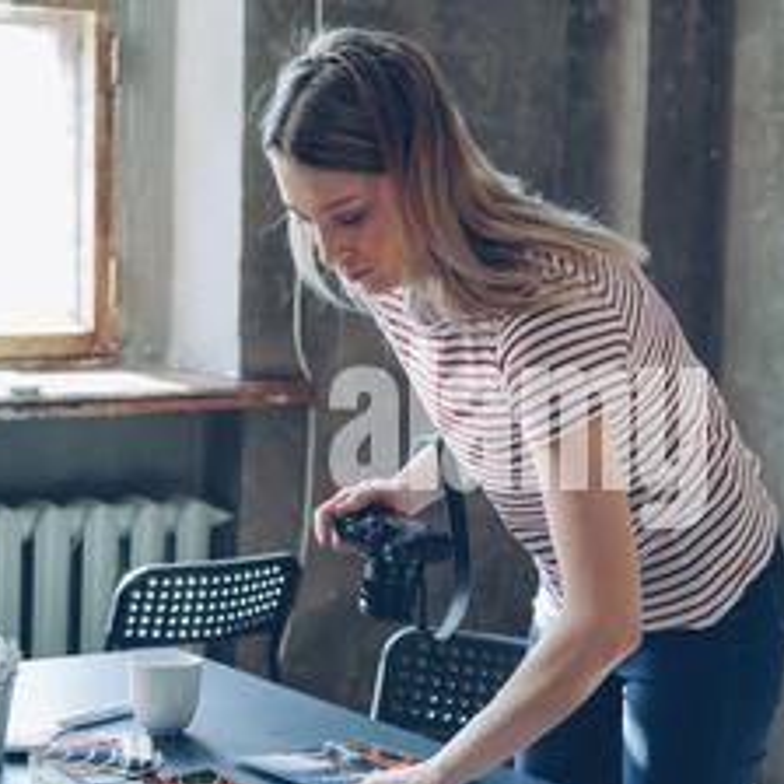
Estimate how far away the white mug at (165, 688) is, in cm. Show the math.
Opposite edges: (165, 648), (165, 737)
True size ≈ 9.3 cm
Size in the image = 737 - 648 = 89 px
Focal length ≈ 2200 px
Distance = focal length × true size / size in the image = 2200 × 9.3 / 89 = 229.9 cm
